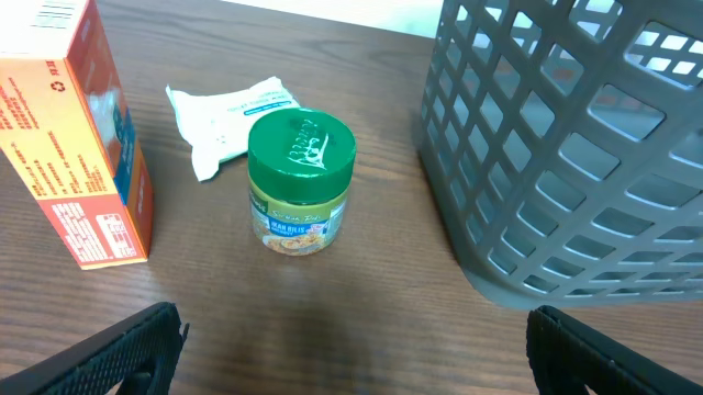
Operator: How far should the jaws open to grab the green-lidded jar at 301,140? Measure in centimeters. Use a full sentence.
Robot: To grasp the green-lidded jar at 301,140, the gripper must open about 6.1 cm.
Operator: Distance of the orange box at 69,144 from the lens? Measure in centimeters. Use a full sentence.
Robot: The distance from the camera to the orange box at 69,144 is 16.0 cm.
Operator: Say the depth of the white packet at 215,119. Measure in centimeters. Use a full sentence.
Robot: The depth of the white packet at 215,119 is 28.8 cm.
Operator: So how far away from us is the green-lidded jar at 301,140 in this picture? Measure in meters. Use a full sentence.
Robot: The green-lidded jar at 301,140 appears at a camera distance of 0.215 m.
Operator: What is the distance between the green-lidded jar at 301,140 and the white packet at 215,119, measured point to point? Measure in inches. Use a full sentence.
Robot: As the crow flies, the green-lidded jar at 301,140 to the white packet at 215,119 is 4.4 in.
